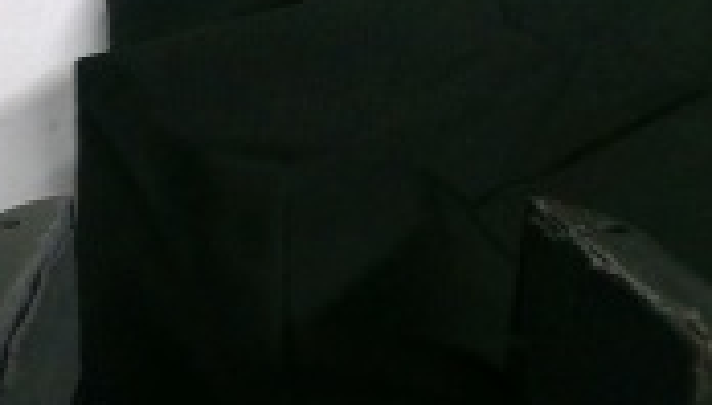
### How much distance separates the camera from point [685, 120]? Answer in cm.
20.1cm

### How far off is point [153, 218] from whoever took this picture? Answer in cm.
13.3cm

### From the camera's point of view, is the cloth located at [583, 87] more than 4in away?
yes

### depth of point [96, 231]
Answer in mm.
129mm

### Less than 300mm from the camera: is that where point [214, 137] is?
yes

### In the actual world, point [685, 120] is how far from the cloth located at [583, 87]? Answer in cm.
2.6cm

